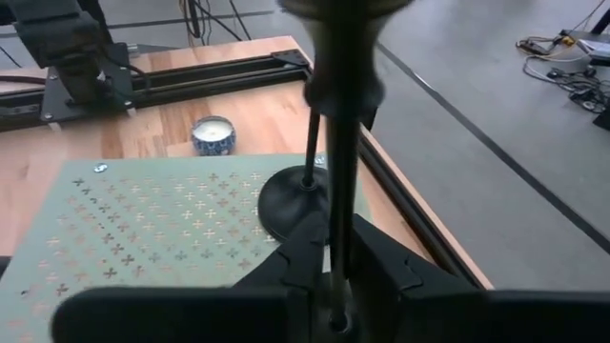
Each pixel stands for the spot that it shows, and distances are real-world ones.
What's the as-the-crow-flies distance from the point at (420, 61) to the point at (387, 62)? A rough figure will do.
about 0.3 metres
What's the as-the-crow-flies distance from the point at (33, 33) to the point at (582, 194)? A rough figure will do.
about 2.4 metres
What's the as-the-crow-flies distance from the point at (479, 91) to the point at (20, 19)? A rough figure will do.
about 2.6 metres
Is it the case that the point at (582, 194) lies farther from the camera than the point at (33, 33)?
yes
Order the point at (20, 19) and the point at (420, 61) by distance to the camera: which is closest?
the point at (20, 19)
